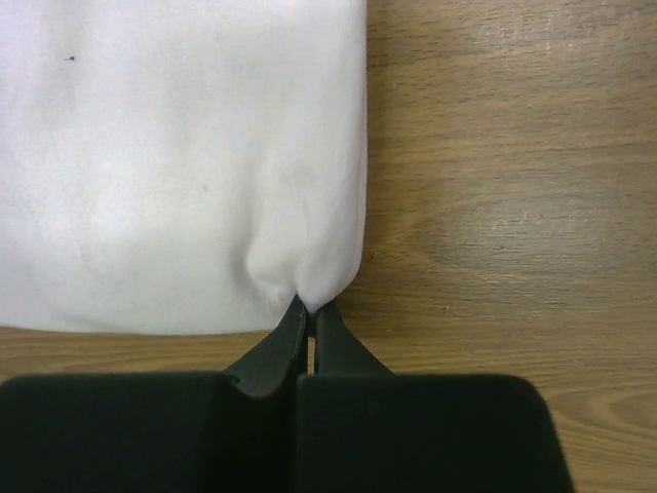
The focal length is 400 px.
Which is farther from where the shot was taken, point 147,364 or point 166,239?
point 147,364

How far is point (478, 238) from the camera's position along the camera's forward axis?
13.2 cm

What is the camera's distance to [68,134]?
13.3 cm

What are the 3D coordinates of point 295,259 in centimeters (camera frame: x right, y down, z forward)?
(-1.2, 0.4, 13.6)

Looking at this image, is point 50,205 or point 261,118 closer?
point 261,118

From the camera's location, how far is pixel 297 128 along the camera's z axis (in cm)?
12.1

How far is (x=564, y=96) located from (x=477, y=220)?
42 millimetres

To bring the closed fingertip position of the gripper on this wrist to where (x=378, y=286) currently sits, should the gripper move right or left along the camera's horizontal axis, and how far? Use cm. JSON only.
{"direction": "right", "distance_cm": 2.3}

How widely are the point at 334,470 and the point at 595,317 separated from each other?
139mm

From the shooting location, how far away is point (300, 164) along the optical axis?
12.4 centimetres

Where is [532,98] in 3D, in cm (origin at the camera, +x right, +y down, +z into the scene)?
(5.7, -4.3, 11.4)

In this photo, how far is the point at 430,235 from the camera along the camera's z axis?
0.442ft

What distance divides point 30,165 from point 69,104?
28 mm

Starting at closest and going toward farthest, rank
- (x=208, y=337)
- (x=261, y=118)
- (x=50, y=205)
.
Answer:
(x=261, y=118), (x=50, y=205), (x=208, y=337)

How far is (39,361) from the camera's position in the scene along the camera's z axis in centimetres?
19.3

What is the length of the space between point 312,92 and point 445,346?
3.95 inches

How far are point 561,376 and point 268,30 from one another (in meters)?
0.153

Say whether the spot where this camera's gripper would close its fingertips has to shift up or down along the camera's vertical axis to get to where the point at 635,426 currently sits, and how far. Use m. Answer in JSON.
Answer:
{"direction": "down", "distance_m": 0.047}

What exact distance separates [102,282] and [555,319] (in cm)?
16.4

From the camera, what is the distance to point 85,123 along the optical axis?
13.1cm

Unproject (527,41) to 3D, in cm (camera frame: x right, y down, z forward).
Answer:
(5.3, -5.7, 10.9)

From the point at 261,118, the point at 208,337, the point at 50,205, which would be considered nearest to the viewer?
the point at 261,118

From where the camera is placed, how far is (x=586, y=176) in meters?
0.119

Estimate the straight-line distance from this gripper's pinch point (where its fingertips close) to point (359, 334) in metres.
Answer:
0.022

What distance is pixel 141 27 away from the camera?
11.8 centimetres

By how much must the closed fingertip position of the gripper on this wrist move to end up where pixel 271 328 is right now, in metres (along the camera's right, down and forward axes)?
(-0.017, 0.010, 0.003)
